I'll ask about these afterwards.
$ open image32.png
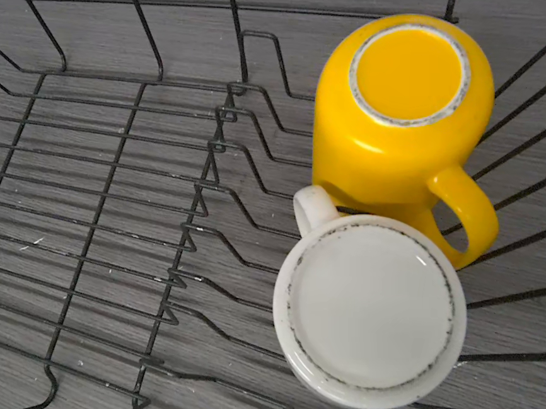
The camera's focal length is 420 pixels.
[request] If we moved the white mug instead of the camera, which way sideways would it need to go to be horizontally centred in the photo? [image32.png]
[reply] left
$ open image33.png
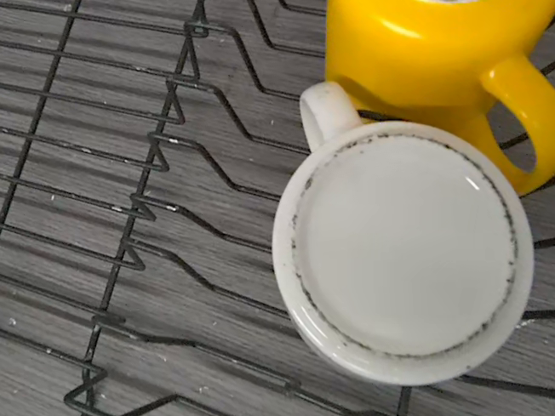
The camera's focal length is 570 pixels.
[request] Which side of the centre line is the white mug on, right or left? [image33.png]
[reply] right
